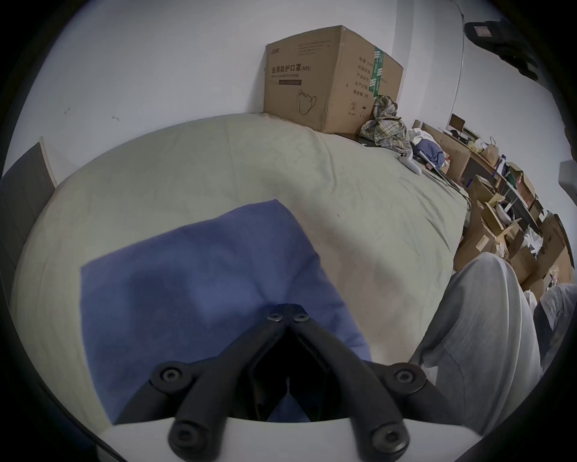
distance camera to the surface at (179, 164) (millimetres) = 319
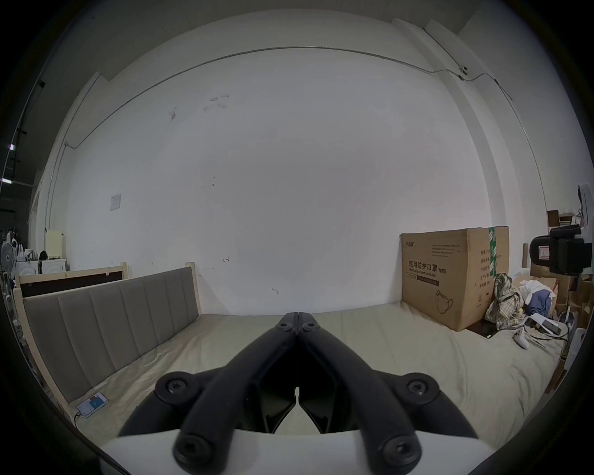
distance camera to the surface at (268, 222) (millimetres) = 1145
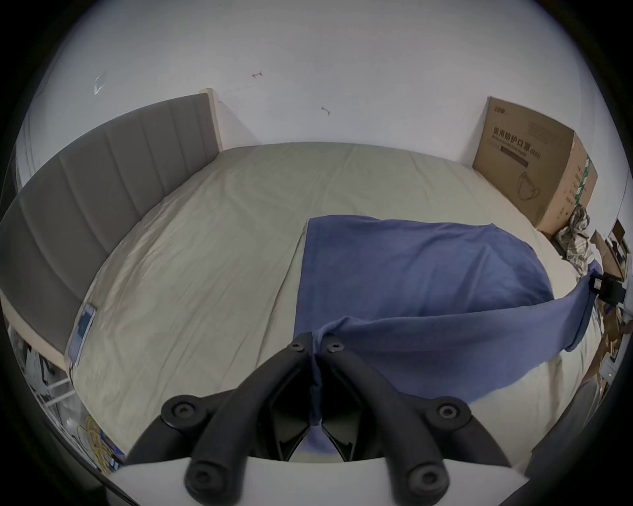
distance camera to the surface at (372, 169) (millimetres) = 565
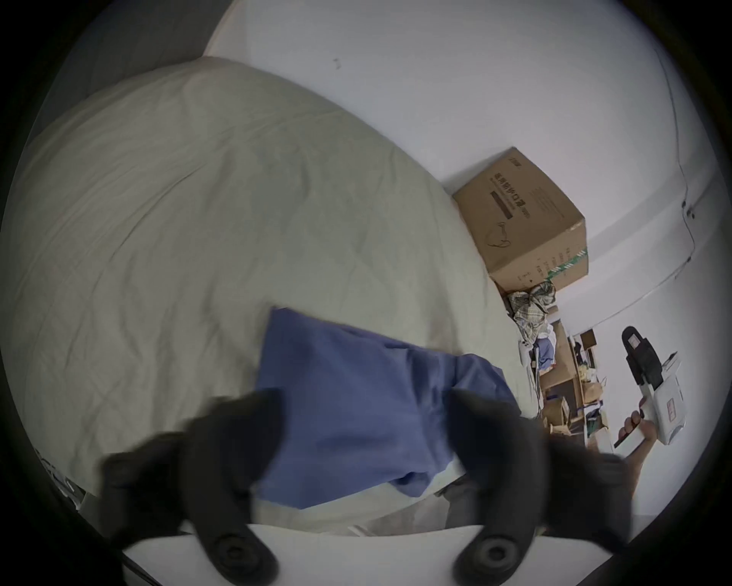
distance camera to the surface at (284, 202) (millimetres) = 259
